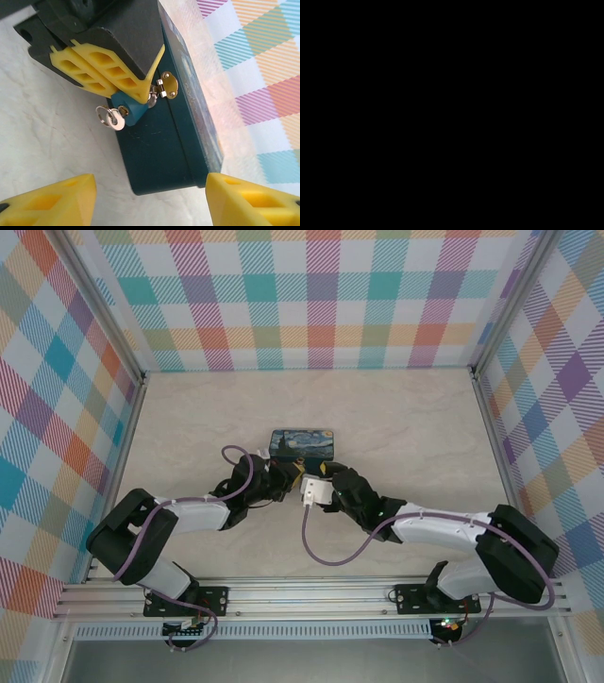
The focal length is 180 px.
Prompt: Which object lies further away from the lens, the key at [116, 120] or the dark teal box at [159, 141]?
Response: the dark teal box

Prompt: how far is the dark teal box at [159, 141] from the key at [116, 120] in real life
Measure in m.
Response: approximately 0.048 m

Prompt: The surface at [99, 209] closer than the small blue padlock at [132, 106]?
Response: no

Prompt: Which one is deeper in the image, the surface at [282, 46] or the surface at [43, 80]?
Response: the surface at [282, 46]

Prompt: Identify whichever of the surface at [213, 215] and the surface at [15, 150] lies farther from the camera.
Response: the surface at [15, 150]

